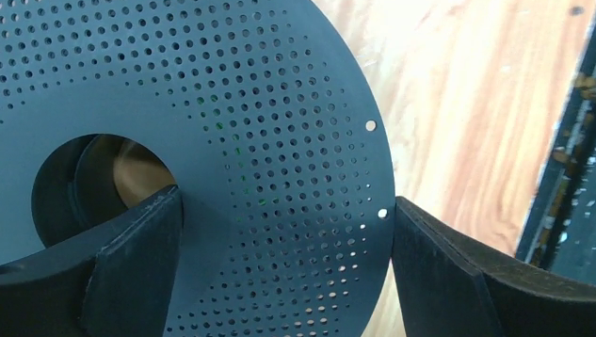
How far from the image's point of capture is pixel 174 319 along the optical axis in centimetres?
14.6

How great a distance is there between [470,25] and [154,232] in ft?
0.601

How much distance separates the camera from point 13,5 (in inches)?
4.99

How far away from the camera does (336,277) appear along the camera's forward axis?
144 millimetres

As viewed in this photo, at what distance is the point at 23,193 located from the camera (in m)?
0.136

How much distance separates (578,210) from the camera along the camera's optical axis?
0.228 meters

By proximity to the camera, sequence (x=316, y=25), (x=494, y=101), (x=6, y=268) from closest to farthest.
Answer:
(x=6, y=268) → (x=316, y=25) → (x=494, y=101)

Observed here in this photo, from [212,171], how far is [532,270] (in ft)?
0.312

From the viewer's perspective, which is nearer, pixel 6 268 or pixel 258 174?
pixel 6 268

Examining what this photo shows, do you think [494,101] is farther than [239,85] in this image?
Yes

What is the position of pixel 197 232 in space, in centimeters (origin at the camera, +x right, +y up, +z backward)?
(-3.5, -2.2, -14.1)

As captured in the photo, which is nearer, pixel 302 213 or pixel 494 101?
pixel 302 213

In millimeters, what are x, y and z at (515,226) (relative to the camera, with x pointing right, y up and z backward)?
(120, -32, -227)

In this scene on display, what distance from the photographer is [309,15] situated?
0.129 meters

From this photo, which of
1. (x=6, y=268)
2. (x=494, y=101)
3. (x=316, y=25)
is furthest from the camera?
(x=494, y=101)

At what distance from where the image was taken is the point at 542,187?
226 mm

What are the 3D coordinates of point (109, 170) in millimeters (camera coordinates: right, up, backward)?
(-81, -1, -172)

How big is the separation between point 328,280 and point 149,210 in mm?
66

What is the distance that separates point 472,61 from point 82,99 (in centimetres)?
18.3

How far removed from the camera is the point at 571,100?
0.723 ft

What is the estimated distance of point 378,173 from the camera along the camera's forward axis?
0.138 metres

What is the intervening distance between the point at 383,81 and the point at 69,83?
14.4 centimetres

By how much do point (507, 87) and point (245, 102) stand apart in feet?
0.502
